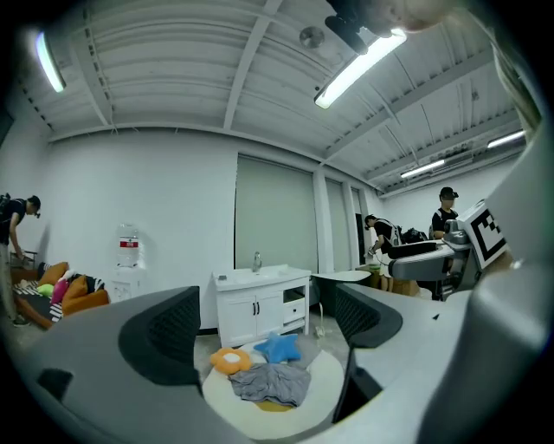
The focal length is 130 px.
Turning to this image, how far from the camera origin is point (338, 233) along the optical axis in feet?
8.38

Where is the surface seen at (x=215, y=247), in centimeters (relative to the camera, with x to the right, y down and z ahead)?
(-68.1, 28.1, 138.4)

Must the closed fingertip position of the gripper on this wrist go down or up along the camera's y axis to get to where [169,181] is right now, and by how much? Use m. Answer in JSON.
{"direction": "up", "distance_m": 0.525}

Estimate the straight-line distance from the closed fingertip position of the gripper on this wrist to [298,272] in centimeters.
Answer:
135.5

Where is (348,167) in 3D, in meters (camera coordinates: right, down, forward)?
(1.620, -1.220, 2.553)

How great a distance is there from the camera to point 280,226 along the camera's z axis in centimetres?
194.5

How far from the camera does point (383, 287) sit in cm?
167.7

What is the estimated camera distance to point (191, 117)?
1223 mm

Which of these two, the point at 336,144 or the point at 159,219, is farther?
the point at 336,144

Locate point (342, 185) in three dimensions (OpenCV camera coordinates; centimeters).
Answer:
(159.8, -89.8, 285.3)

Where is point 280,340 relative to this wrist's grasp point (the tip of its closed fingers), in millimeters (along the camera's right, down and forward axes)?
(27, 850, 690)

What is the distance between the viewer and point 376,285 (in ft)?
6.15

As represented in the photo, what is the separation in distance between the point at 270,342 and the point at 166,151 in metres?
2.27

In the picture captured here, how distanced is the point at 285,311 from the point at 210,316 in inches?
33.93

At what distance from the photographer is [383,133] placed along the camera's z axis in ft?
4.99

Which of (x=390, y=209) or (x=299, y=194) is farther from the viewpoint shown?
(x=390, y=209)

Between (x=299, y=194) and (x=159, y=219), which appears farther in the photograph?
(x=299, y=194)

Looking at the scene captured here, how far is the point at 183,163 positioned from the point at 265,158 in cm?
118.1

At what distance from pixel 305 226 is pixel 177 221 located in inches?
72.02

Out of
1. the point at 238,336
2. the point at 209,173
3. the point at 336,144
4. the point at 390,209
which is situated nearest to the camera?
the point at 238,336

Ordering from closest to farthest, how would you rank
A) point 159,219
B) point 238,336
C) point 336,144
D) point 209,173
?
1. point 238,336
2. point 159,219
3. point 209,173
4. point 336,144

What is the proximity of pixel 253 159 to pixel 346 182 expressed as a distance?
220.6 centimetres

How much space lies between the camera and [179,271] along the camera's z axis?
1.16m

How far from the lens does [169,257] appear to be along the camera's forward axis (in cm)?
113.5

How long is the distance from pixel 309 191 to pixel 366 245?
220.7 cm

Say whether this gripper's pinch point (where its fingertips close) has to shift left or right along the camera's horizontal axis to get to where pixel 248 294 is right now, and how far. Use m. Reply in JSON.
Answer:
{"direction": "left", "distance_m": 0.242}

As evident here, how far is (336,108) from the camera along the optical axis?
1275mm
